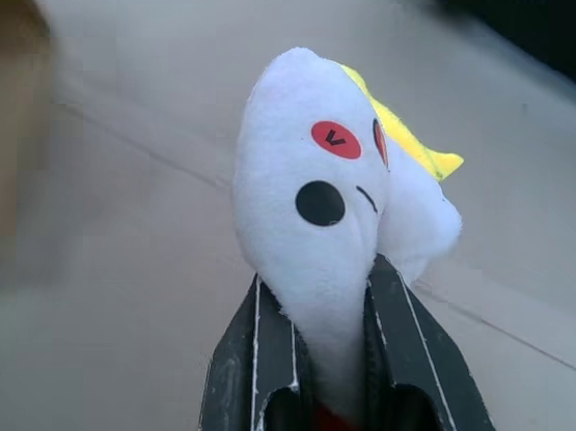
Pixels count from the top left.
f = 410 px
[request] Depth estimate for the white chicken toy at 313,208, please. In mm, please. Return JSON.
[reply] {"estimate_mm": 72}
[request] How far back from the spot at 334,324 is the spot at 351,121 along the optical axis, in mm? Return JSON.
[reply] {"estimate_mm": 23}
[request] I'm wondering how far the white chicken toy at 313,208 is from the spot at 430,366. In mm, please. Return JSON.
[reply] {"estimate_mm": 31}
[request] Find the distance between the spot at 285,214 and the camera. In mm, please. Return JSON.
[reply] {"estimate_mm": 70}
[request] Estimate, in the real 3D scene, the distance from the spot at 351,121 to the spot at 334,324. In mm, please. Return JSON.
[reply] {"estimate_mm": 46}
[request] camera to the spot at 430,366 distance pls
In mm, please. Return JSON.
[reply] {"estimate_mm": 61}
[request] Which is nearest the camera out of the spot at 401,388 and the spot at 441,196? Return JSON.
[reply] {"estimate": "spot at 401,388"}
[request] how about the spot at 399,196, is it farther than 70 millimetres from the camera
Return JSON.
[reply] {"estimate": true}
